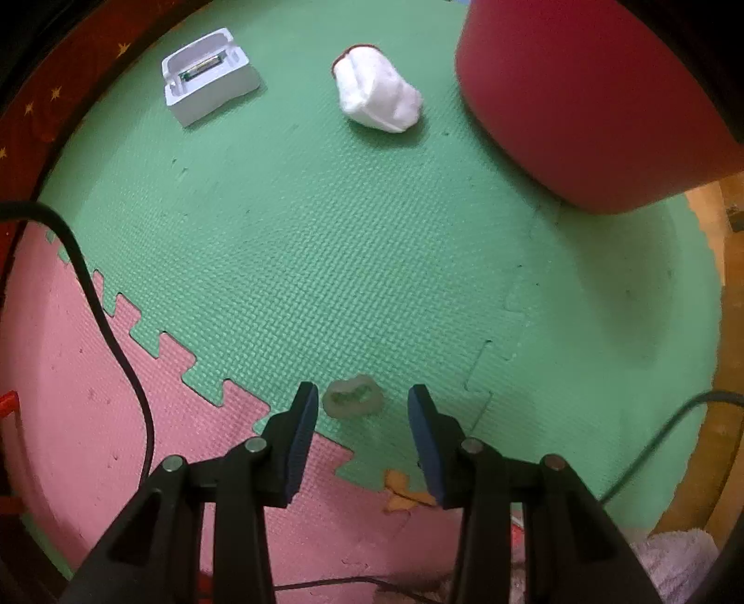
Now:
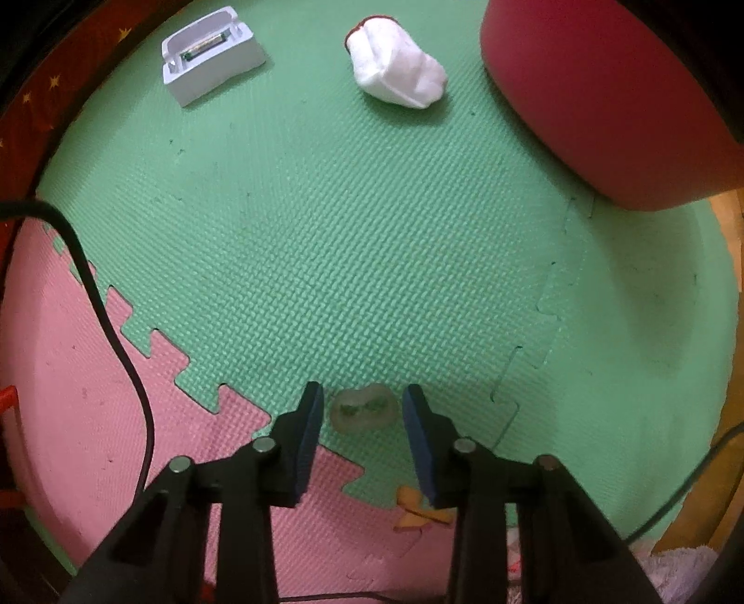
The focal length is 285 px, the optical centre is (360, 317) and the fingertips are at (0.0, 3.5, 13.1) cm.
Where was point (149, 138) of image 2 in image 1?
[153, 155]
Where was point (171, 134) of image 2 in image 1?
[174, 152]
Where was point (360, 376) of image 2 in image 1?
[347, 369]
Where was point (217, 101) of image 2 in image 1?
[216, 122]
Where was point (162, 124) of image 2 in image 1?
[165, 142]
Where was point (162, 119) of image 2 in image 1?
[164, 137]
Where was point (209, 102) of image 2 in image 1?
[209, 123]
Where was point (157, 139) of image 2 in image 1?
[161, 157]
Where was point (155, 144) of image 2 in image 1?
[158, 161]
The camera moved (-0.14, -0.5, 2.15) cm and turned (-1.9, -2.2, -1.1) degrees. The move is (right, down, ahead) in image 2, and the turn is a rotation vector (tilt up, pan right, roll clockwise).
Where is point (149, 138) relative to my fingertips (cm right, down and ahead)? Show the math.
In image 1: (153, 155)
Lens distortion: too large to triangulate
Depth by eye ~ 13.6 cm
Right of the camera ~ -15.7 cm
Down from the camera ~ -13.4 cm
Offset = (right, down, depth) - fingertips = (-15.7, -13.4, 13.6) - (0.0, 3.5, 13.1) = (-15.7, -16.9, 0.5) cm
Between the fingers? no
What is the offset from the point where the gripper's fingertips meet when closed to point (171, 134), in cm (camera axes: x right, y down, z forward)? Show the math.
In image 1: (174, 152)
Lens distortion: too large to triangulate
Depth by eye ~ 13.6 cm
Right of the camera ~ -13.3 cm
Down from the camera ~ -13.0 cm
Offset = (right, down, depth) - fingertips = (-13.3, -13.0, 13.6) - (0.0, 3.5, 13.1) = (-13.3, -16.5, 0.5) cm
Between the fingers? no
